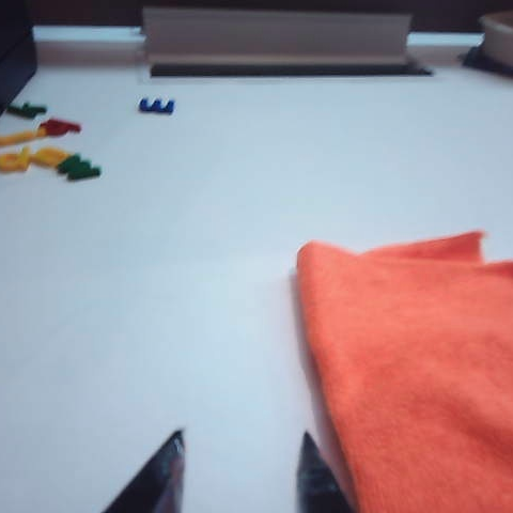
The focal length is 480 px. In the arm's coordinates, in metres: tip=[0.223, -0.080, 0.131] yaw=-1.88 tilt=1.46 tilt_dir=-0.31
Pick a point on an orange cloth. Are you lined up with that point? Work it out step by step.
Orange cloth: at (451, 364)
Spot straight below the gripper: below the picture
Error right in the picture ≈ 0.092 m
Error up in the picture ≈ 0.110 m
Picture right, in the arm's axes = (cos(yaw), sin(yaw)) = (cos(-1.88), sin(-1.88)) = (-0.304, -0.953)
Picture up, in the arm's axes = (-sin(yaw), cos(yaw)) = (0.953, -0.304)
Move = error right × picture right + error up × picture up = 0.092 × (-0.304, -0.953) + 0.110 × (0.953, -0.304) = (0.077, -0.121) m
New position = tip + move = (0.223, -0.080) + (0.077, -0.121) = (0.300, -0.201) m
Length of the move = √(0.077² + (-0.121)²) = 0.143 m
Lined up (within 0.02 m)? 0.143 ≥ 0.02, so no
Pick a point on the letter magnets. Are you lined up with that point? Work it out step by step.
Letter magnets: at (52, 157)
Spot straight below the gripper: below the picture
Error right in the picture ≈ -0.182 m
Error up in the picture ≈ 0.311 m
Picture right, in the arm's axes = (cos(yaw), sin(yaw)) = (cos(-1.88), sin(-1.88)) = (-0.304, -0.953)
Picture up, in the arm's axes = (-sin(yaw), cos(yaw)) = (0.953, -0.304)
Move = error right × picture right + error up × picture up = -0.182 × (-0.304, -0.953) + 0.311 × (0.953, -0.304) = (0.352, 0.079) m
New position = tip + move = (0.223, -0.080) + (0.352, 0.079) = (0.575, -0.001) m
Length of the move = √(0.352² + 0.079²) = 0.361 m
Lined up (within 0.02 m)? 0.361 ≥ 0.02, so no
